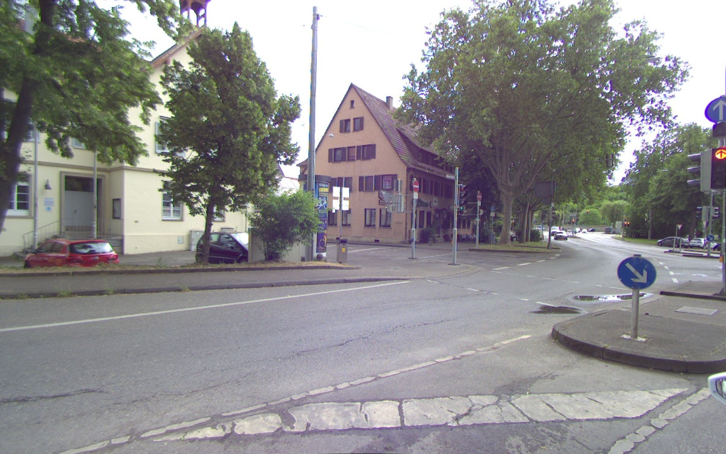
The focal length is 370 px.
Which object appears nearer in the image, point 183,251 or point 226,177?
point 226,177

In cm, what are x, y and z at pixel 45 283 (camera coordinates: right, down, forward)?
(-639, 103, 743)

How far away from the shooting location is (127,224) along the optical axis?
67.2ft

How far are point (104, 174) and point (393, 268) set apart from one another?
18939 mm

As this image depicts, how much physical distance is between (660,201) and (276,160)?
7154 cm

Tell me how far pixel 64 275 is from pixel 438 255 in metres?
16.2

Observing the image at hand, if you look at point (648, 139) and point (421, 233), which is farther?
point (648, 139)

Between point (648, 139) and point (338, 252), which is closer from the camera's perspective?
point (338, 252)

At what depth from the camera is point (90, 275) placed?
844 cm

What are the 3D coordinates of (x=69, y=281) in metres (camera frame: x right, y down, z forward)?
(-6.26, 1.04, 7.85)

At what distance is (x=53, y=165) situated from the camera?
784 inches

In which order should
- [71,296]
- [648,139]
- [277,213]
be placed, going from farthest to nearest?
1. [648,139]
2. [277,213]
3. [71,296]

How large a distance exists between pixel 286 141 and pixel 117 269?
5.84 metres

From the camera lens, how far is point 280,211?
465 inches

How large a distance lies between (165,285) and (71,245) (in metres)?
6.74

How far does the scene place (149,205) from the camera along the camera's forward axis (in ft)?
70.0

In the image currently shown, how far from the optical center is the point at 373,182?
1338 inches

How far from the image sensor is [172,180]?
10.9m

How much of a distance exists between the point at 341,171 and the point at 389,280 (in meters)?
26.7

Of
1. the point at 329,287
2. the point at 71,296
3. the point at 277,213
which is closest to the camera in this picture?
the point at 71,296

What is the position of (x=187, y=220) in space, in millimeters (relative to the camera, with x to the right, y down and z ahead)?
(-11019, -525, 22988)

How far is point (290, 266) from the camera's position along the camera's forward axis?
450 inches

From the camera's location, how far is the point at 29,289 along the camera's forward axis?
7073 millimetres
